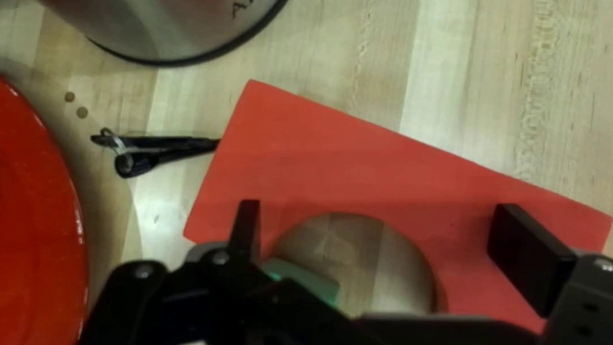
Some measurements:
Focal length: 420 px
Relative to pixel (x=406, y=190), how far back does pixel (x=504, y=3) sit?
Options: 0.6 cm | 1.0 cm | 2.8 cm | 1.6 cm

2.8 cm

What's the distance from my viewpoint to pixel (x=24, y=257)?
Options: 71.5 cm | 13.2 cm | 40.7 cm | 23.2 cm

23.2 cm

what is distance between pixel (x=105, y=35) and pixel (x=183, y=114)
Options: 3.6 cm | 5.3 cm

5.3 cm

